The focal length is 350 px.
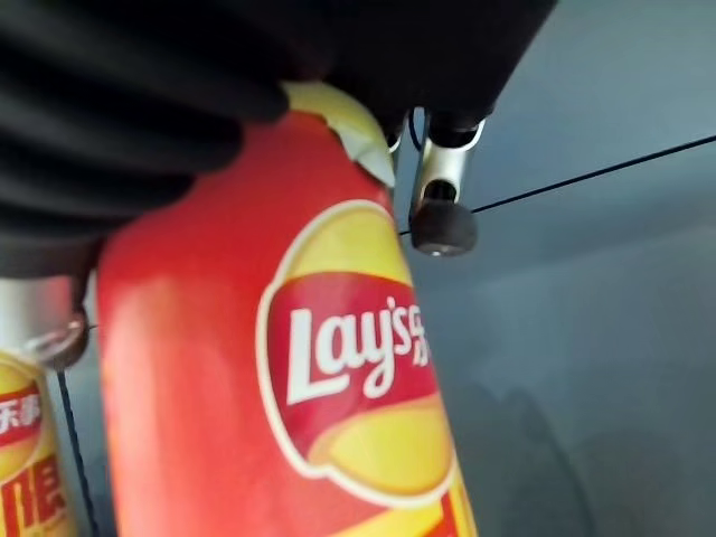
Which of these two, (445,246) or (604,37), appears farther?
(604,37)

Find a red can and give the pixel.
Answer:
(270, 369)

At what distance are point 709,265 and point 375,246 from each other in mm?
170

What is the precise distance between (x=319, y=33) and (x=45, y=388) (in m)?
0.18

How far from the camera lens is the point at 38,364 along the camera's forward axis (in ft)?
0.23

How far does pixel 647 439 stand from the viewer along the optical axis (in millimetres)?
152

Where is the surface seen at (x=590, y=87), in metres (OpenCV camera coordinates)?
(0.122, -0.097, 0.173)

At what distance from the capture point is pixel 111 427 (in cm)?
6.2

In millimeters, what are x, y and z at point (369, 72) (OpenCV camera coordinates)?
(5, -41, 68)

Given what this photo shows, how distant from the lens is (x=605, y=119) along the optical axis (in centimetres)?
16.9

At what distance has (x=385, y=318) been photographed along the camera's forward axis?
63 millimetres

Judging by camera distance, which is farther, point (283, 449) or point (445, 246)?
point (445, 246)

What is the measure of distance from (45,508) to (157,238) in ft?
0.49

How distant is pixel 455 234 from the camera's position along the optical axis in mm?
112

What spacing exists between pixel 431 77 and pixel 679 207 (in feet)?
0.51

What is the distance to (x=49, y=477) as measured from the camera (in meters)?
0.14

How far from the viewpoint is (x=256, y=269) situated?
0.06 m
